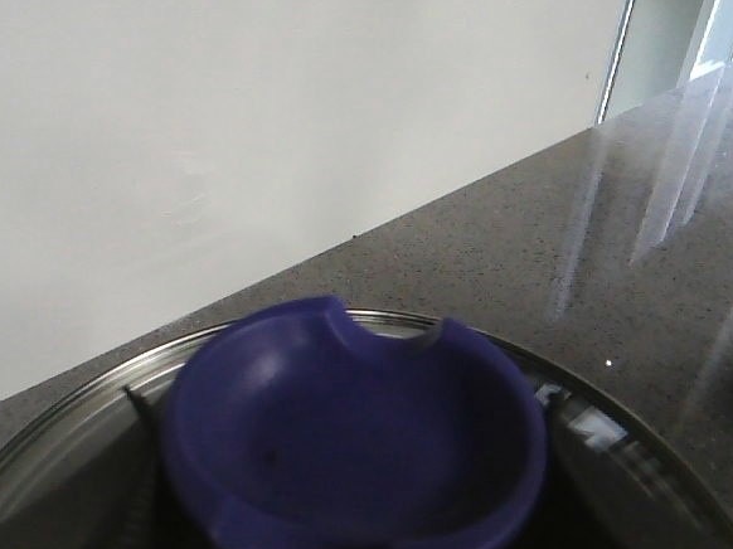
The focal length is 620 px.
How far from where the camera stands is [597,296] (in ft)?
1.50

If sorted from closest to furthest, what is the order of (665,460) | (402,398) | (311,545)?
(311,545) < (402,398) < (665,460)

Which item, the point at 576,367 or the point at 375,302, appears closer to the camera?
the point at 576,367

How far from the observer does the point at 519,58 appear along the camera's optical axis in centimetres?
54.2

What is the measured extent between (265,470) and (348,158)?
1.235ft

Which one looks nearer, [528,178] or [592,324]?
[592,324]

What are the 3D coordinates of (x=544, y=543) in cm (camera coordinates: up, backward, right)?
(-3.4, -8.2, 2.3)

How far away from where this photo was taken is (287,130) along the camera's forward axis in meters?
0.39

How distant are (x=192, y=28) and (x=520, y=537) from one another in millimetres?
306

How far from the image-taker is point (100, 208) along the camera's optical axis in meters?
0.33

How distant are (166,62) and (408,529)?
0.30m

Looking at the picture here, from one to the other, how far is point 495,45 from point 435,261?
188 millimetres

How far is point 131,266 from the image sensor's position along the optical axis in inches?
14.12

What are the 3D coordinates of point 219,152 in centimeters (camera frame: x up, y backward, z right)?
(7.2, -36.5, -8.7)

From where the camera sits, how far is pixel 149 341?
38.5 cm

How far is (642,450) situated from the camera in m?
0.16

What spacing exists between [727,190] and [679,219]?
0.295ft

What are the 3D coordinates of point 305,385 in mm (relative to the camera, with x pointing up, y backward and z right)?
(-18, -98, -10)

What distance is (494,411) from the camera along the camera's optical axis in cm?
9.1

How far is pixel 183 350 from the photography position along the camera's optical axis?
0.585 feet

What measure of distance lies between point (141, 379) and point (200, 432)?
3.69 inches

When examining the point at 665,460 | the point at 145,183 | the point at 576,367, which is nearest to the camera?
the point at 665,460

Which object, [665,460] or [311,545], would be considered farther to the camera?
[665,460]
